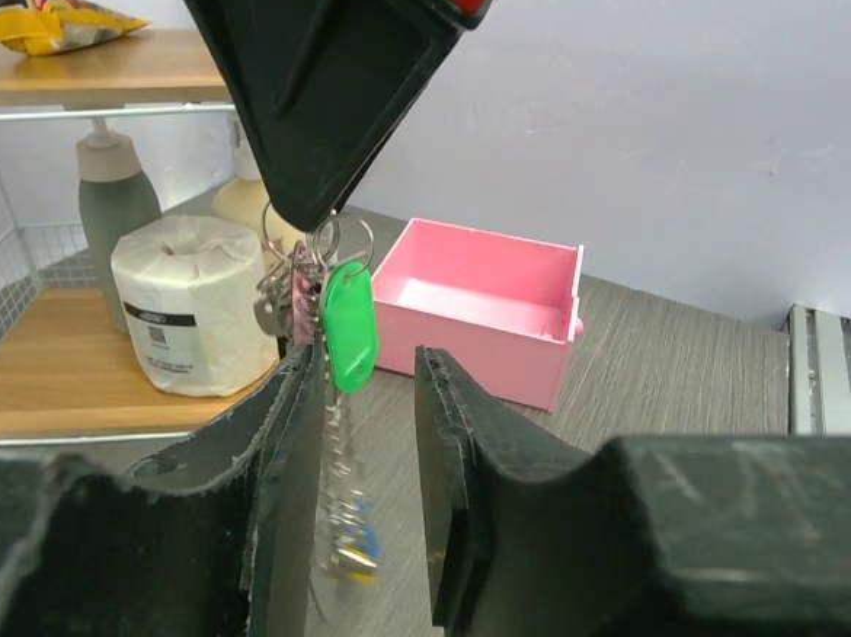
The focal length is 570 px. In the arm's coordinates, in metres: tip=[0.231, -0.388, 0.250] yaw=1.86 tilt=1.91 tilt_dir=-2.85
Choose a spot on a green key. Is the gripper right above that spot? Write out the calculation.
Green key: at (348, 310)
Going straight down, the gripper lands at: (374, 360)
Gap right in the image ≈ -0.006 m
Gap up in the image ≈ 0.013 m
Image right, in the arm's axes = (cos(yaw), sin(yaw)) = (cos(1.86), sin(1.86)) = (-0.285, 0.958)
Image up, in the arm's axes = (-sin(yaw), cos(yaw)) = (-0.958, -0.285)
Move = gap right × image right + gap up × image up = -0.006 × (-0.285, 0.958) + 0.013 × (-0.958, -0.285) = (-0.011, -0.009) m
New position = tip + move = (0.231, -0.388) + (-0.011, -0.009) = (0.220, -0.397) m
Distance to move = √((-0.011)² + (-0.009)²) = 0.014 m
Lined up (within 0.02 m)? 0.014 < 0.02, so yes
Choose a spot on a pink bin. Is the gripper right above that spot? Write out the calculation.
Pink bin: at (490, 298)
Going straight down, the gripper lands at: (374, 360)
Gap right in the image ≈ 0.115 m
Gap up in the image ≈ 0.372 m
Image right, in the arm's axes = (cos(yaw), sin(yaw)) = (cos(1.86), sin(1.86)) = (-0.285, 0.958)
Image up, in the arm's axes = (-sin(yaw), cos(yaw)) = (-0.958, -0.285)
Move = gap right × image right + gap up × image up = 0.115 × (-0.285, 0.958) + 0.372 × (-0.958, -0.285) = (-0.389, 0.004) m
New position = tip + move = (0.231, -0.388) + (-0.389, 0.004) = (-0.158, -0.384) m
Distance to move = √((-0.389)² + 0.004²) = 0.389 m
Lined up (within 0.02 m)? 0.389 ≥ 0.02, so no
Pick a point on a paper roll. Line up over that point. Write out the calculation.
Paper roll: at (186, 272)
Going straight down, the gripper lands at: (374, 360)
Gap right in the image ≈ -0.128 m
Gap up in the image ≈ 0.221 m
Image right, in the arm's axes = (cos(yaw), sin(yaw)) = (cos(1.86), sin(1.86)) = (-0.285, 0.958)
Image up, in the arm's axes = (-sin(yaw), cos(yaw)) = (-0.958, -0.285)
Move = gap right × image right + gap up × image up = -0.128 × (-0.285, 0.958) + 0.221 × (-0.958, -0.285) = (-0.175, -0.186) m
New position = tip + move = (0.231, -0.388) + (-0.175, -0.186) = (0.056, -0.574) m
Distance to move = √((-0.175)² + (-0.186)²) = 0.255 m
Lined up to begin with (within 0.02 m)? 0.255 ≥ 0.02, so no
